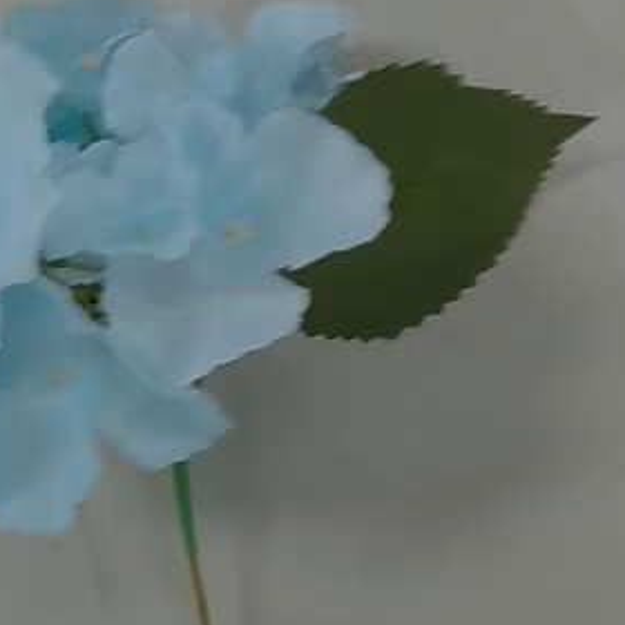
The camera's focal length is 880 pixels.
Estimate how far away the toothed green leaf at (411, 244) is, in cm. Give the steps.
Actual span ≈ 7.3 cm
Edges: (378, 337), (469, 85)
Apparent span = √((469 - 378)² + (337 - 85)²) = 268 px
Distance = focal length × actual span / apparent span = 880 × 7.3 / 268 = 24.0 cm
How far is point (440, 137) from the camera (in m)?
0.239
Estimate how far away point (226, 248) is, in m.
0.165
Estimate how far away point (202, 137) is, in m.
0.170
